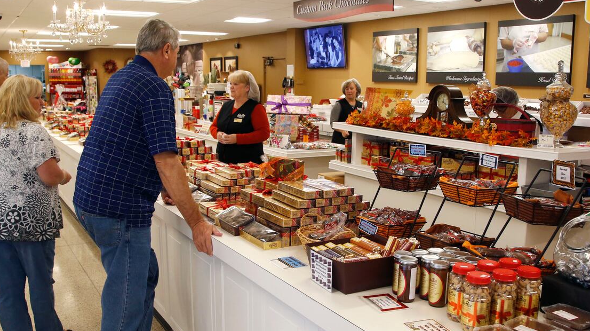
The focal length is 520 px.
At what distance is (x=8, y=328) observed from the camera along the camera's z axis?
325 cm

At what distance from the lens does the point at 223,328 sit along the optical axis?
2810 mm

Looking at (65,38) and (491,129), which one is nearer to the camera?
(491,129)

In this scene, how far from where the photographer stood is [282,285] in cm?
216

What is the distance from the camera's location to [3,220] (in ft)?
9.95

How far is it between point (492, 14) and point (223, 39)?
9.92 metres

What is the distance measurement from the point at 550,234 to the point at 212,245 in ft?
7.37

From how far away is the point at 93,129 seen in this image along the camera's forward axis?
2.57m

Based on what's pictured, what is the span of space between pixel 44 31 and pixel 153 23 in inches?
544

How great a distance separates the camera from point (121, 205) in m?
2.56

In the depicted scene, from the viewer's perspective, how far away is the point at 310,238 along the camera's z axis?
2.40 meters

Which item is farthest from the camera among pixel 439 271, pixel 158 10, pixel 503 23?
pixel 158 10

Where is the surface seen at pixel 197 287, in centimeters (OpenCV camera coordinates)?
(-59, 74, 310)

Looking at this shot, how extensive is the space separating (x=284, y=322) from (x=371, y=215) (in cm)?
74

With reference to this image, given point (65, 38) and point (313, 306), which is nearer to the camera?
point (313, 306)

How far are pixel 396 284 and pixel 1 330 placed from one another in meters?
3.14

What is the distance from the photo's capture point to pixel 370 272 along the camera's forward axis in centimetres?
206

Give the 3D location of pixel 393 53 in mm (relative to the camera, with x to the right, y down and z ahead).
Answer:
(2006, -2275, 10502)

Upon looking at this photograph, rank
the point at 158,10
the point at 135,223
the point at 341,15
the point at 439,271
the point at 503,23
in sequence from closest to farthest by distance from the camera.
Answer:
the point at 439,271
the point at 135,223
the point at 341,15
the point at 503,23
the point at 158,10

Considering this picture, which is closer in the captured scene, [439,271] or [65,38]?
[439,271]

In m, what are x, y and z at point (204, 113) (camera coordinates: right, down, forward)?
(-1.85, -1.05, 10.53)

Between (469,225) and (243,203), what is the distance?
6.19 ft

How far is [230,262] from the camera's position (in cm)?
258
